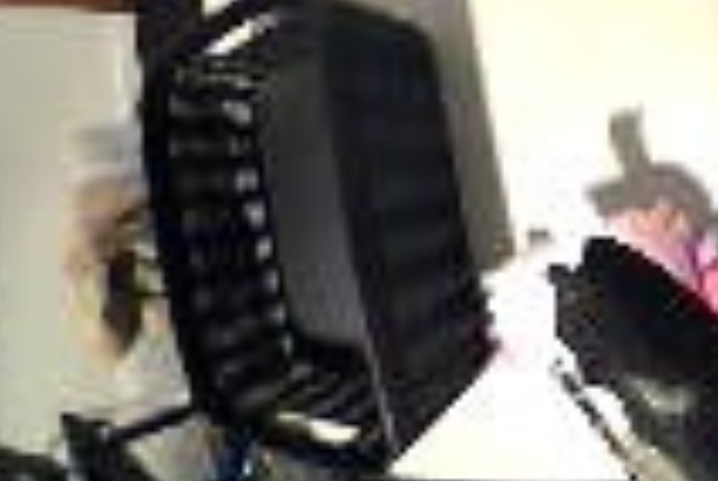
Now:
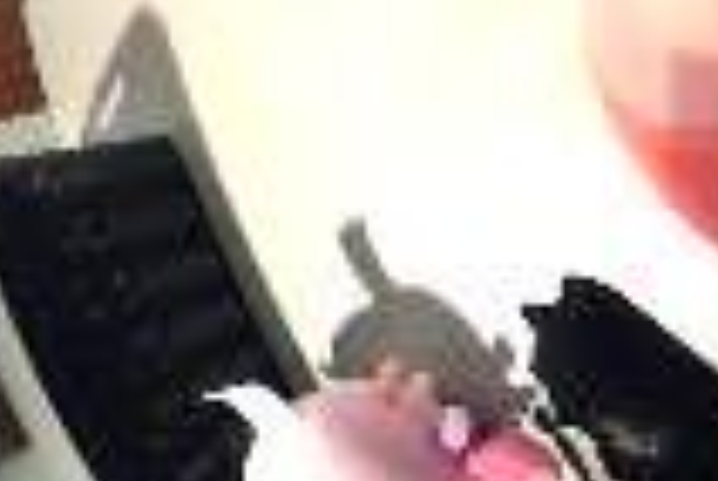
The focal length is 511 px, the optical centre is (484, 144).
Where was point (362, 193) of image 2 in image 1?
[648, 91]
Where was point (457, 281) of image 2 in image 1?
[709, 159]
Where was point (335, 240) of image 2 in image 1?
[602, 124]
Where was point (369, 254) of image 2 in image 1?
[634, 136]
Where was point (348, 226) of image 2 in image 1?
[623, 115]
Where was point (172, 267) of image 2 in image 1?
[420, 125]
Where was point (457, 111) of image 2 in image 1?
out of view
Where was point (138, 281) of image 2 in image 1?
[400, 124]
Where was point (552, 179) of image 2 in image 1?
out of view
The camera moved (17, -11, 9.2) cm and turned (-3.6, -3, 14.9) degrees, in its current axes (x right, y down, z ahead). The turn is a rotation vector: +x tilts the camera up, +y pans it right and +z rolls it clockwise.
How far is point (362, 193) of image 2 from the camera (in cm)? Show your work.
In image 1: (648, 91)
Lens distortion: small
Corrected for the turn = (648, 91) rotated by (3.6, 3, -14.9) degrees = (656, 12)
Parallax in x = 656 - 362 = 294 px
Pixels from centre = 656 - 484 = 172 px
Depth = (focal length * move right - pixels from centre * move ahead) / parallax = (511 * 17 - 172 * 9.2) / 294 = (8687 - 1582.4) / 294 = 7104.6 / 294 = 24.2 cm
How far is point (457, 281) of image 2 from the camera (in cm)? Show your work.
In image 1: (709, 159)
Lens distortion: too large to triangulate
Depth ≈ 21.7 cm
